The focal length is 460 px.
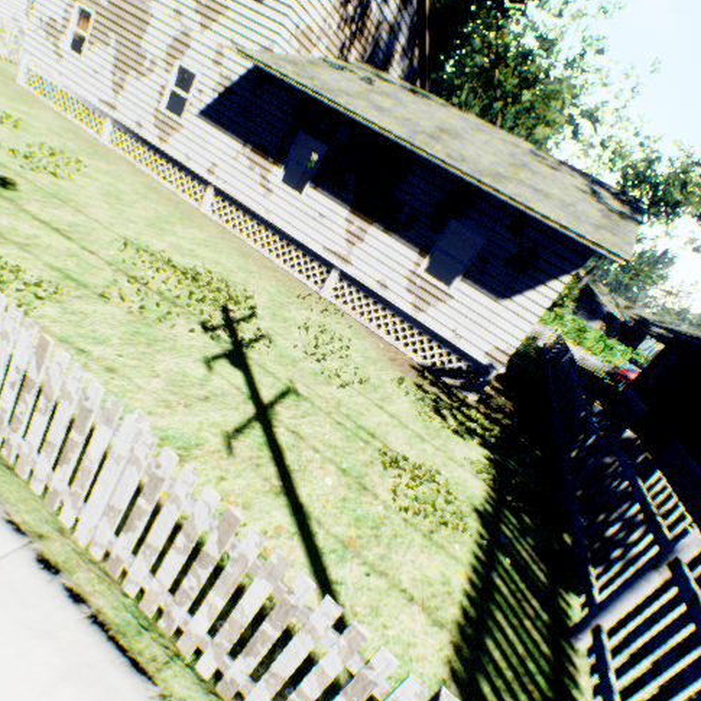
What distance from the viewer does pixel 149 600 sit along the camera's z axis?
10.5 feet

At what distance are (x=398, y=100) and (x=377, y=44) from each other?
5.00m

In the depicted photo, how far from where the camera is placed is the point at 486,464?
9140mm

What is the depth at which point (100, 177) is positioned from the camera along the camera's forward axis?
12.1 metres

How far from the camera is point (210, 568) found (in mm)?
2940

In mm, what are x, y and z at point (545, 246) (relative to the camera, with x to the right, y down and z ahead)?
(4519, -2436, 11329)

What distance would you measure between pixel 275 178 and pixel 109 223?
5.45m

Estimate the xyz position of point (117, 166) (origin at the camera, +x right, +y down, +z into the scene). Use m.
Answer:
(-7.35, -5.78, 13.98)

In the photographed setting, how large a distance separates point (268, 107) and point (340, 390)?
30.6ft

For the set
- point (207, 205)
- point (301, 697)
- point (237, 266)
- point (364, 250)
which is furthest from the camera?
point (207, 205)

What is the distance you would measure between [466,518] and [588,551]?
1977 millimetres

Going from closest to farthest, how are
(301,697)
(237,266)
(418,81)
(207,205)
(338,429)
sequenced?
(301,697)
(338,429)
(237,266)
(207,205)
(418,81)

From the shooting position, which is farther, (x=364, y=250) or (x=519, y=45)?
(x=519, y=45)

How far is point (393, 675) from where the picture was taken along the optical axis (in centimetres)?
405

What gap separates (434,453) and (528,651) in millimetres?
3507

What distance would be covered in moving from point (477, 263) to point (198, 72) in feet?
33.6

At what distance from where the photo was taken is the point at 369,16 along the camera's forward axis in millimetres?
15803

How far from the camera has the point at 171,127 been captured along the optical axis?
570 inches

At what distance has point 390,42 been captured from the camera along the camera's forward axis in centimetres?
1791

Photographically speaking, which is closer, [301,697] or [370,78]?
[301,697]

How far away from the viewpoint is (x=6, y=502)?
3.26 meters

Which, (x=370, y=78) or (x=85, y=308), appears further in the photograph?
(x=370, y=78)

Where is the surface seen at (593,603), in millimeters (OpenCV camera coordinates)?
(3031, 3195, 6125)
